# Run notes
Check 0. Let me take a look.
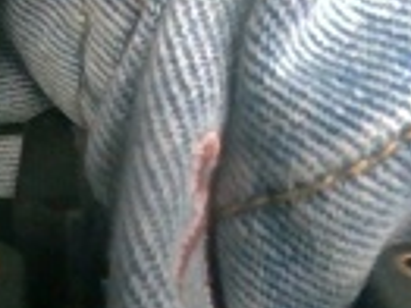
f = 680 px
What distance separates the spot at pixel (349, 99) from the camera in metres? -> Looks like 0.078 metres.
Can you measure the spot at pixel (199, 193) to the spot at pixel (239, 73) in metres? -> Best guess: 0.014 metres.
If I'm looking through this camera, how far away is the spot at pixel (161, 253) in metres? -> Close to 0.073 metres.
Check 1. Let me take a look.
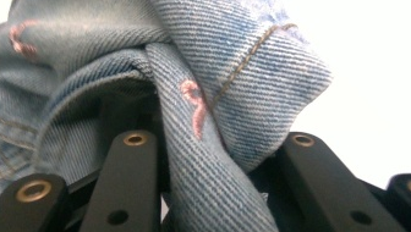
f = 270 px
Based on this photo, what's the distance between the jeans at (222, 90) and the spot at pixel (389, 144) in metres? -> About 0.344 metres apart.
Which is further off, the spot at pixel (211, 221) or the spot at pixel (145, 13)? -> The spot at pixel (145, 13), by depth.
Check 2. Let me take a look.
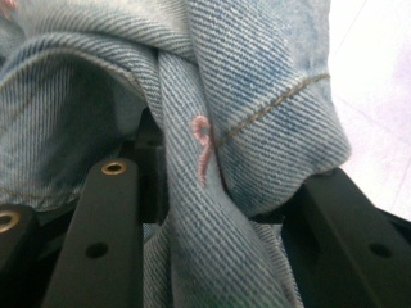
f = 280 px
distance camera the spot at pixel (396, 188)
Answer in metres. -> I'd estimate 0.222 metres.
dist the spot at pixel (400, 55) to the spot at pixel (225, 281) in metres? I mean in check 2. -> About 0.288 metres.
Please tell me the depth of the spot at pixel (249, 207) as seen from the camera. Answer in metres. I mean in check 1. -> About 0.065 metres from the camera.
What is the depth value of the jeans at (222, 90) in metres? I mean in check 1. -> About 0.075 metres.
